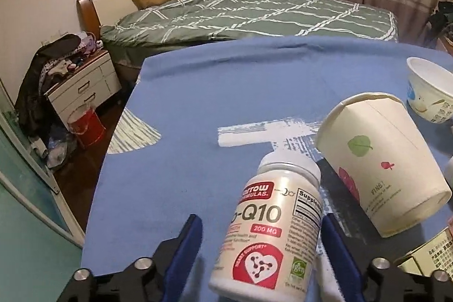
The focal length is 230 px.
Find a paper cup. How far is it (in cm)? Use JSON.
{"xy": [369, 138], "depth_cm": 12.2}
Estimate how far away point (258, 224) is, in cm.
9.7
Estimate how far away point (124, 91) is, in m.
1.562
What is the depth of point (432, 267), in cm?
8.4
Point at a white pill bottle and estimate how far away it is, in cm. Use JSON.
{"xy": [263, 267], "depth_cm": 8.3}
